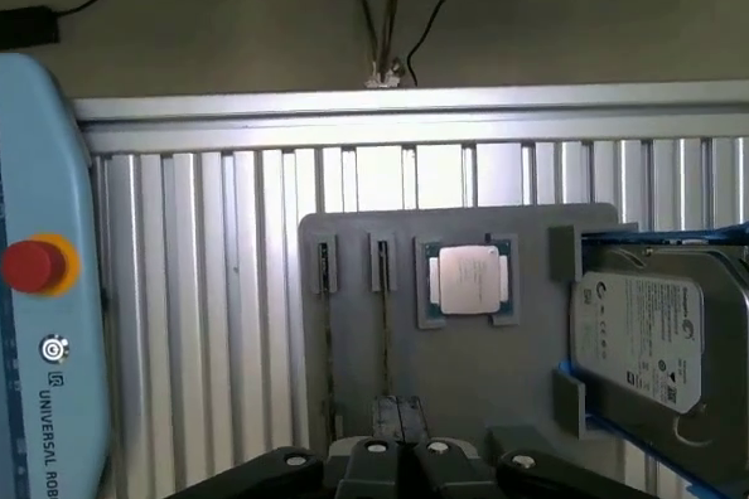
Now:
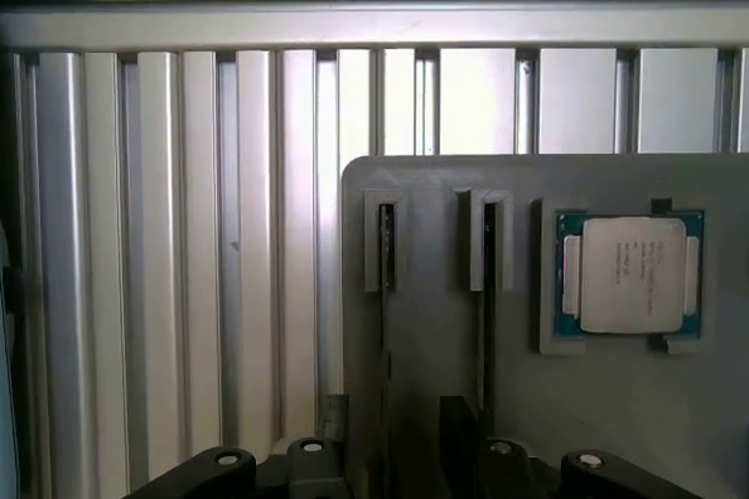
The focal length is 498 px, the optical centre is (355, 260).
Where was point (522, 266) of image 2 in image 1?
[408, 276]
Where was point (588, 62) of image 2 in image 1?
[444, 152]
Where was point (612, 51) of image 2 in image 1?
[458, 145]
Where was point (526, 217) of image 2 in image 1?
[409, 246]
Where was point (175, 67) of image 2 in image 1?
[196, 162]
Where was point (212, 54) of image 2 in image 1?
[218, 154]
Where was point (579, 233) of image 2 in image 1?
[437, 256]
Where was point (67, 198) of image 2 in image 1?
[130, 244]
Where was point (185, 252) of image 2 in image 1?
[204, 275]
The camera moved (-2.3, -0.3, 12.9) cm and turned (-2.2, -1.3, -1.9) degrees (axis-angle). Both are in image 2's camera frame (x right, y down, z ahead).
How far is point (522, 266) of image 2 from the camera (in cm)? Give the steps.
In image 1: (408, 276)
Lens distortion: small
Without the rotation = (408, 276) rotated by (2.2, 1.3, 1.9) degrees = (419, 259)
Parallax in x = 419 - 522 = -103 px
Pixels from centre = 419 - 355 = 64 px
Depth = (focal length * move right - pixels from centre * move ahead) / parallax = (498 * (-2.3) - 64 * 12.9) / (-103) = (-1145.4 - 825.6) / (-103) = -1971 / (-103) = 19.1 cm
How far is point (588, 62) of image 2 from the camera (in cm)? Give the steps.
In image 1: (444, 152)
Lens distortion: small
Without the rotation = (444, 152) rotated by (2.2, 1.3, 1.9) degrees = (460, 135)
Parallax in x = 460 - 588 = -128 px
Pixels from centre = 460 - 355 = 105 px
Depth = (focal length * move right - pixels from centre * move ahead) / parallax = (498 * (-2.3) - 105 * 12.9) / (-128) = (-1145.4 - 1354.5) / (-128) = -2499.9 / (-128) = 19.5 cm
